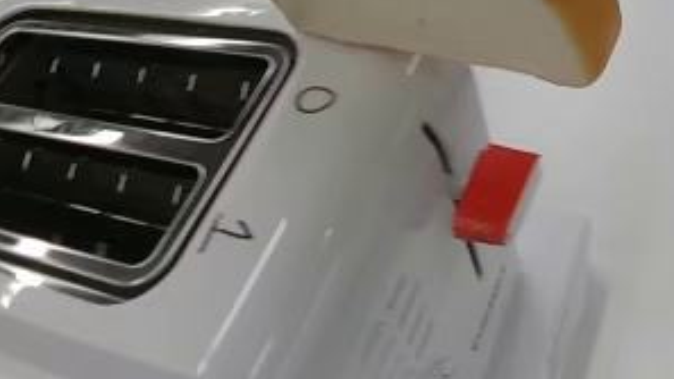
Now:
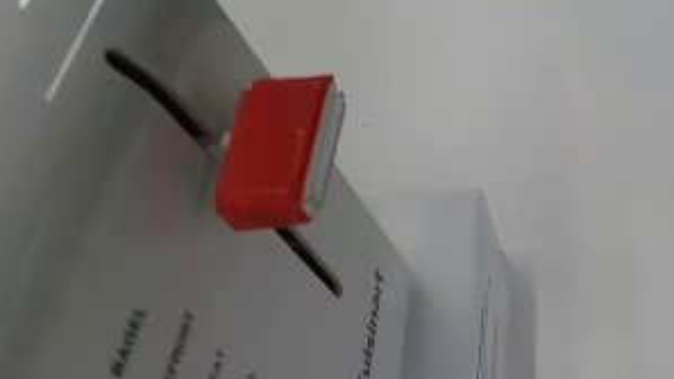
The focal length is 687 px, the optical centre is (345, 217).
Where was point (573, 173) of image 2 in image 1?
[634, 213]
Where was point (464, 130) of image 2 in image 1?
[554, 156]
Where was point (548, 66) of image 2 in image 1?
[636, 118]
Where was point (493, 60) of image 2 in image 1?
[592, 101]
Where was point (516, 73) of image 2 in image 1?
[608, 118]
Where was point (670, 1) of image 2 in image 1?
out of view
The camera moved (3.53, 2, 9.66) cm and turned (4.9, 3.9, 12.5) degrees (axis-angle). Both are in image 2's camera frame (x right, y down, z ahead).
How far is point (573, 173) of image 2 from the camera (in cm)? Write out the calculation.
In image 1: (634, 213)
Lens distortion: small
Corrected for the turn = (634, 213) rotated by (-4.9, -3.9, -12.5) degrees = (579, 215)
Shift in y = 215 - 173 = 42 px
Pixels from centre = 215 - 217 = -2 px
Depth = (focal length × move down - pixels from centre × move ahead) / shift = (687 × 2 - (-2) × 9.66) / 42 = (1374 - (-19.32)) / 42 = 1393.32 / 42 = 33.2 cm
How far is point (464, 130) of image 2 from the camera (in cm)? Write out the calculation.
In image 1: (554, 156)
Lens distortion: small
Corrected for the turn = (554, 156) rotated by (-4.9, -3.9, -12.5) degrees = (492, 177)
Shift in y = 177 - 130 = 47 px
Pixels from centre = 177 - 217 = -40 px
Depth = (focal length × move down - pixels from centre × move ahead) / shift = (687 × 2 - (-40) × 9.66) / 47 = (1374 - (-386.4)) / 47 = 1760.4 / 47 = 37.5 cm
